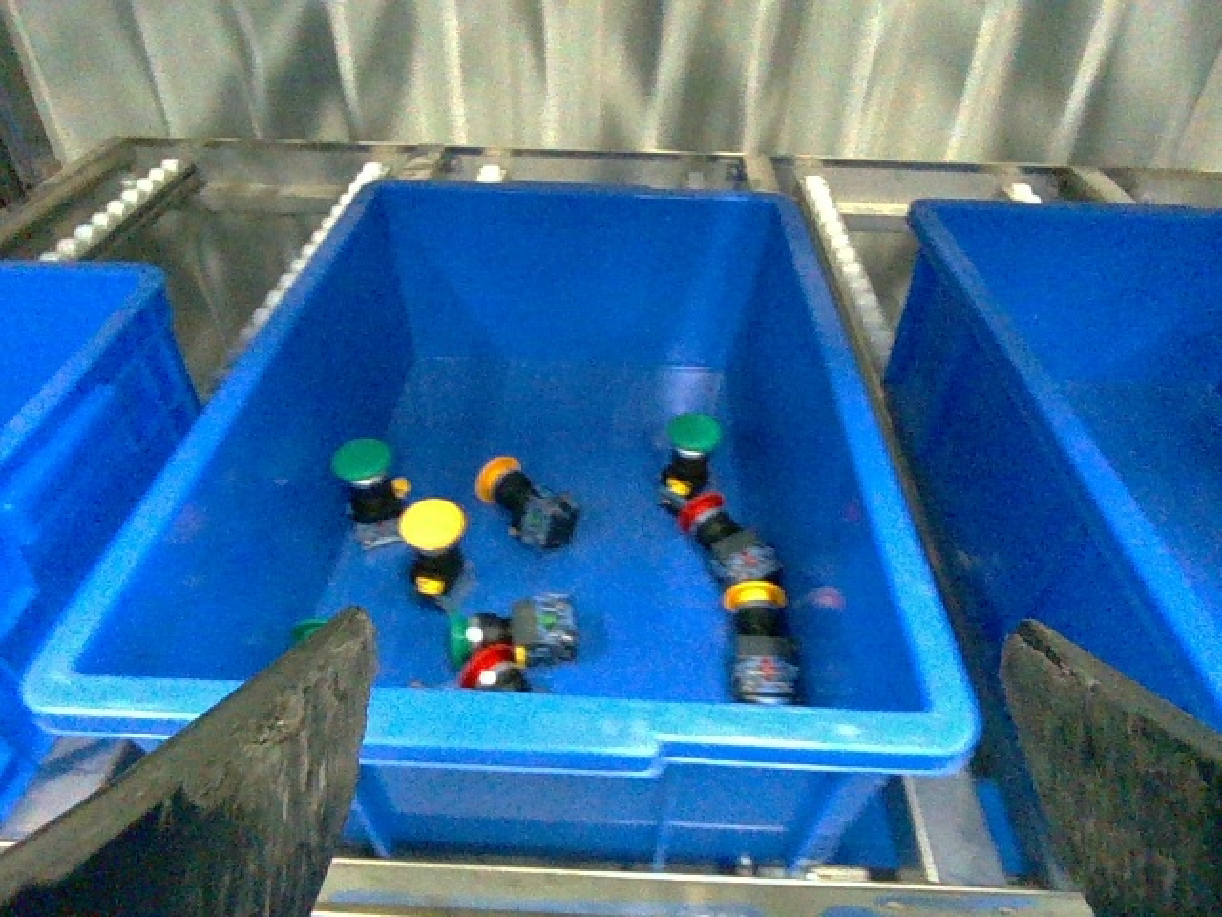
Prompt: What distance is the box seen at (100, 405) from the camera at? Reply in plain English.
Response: It's roughly 448 mm from the lens.

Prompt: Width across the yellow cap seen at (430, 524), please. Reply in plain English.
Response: Approximately 42 mm.

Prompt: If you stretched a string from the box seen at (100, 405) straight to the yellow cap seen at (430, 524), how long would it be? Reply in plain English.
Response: 205 mm or so.

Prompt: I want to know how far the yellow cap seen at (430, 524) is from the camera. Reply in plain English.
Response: The yellow cap seen at (430, 524) sits about 498 mm away.

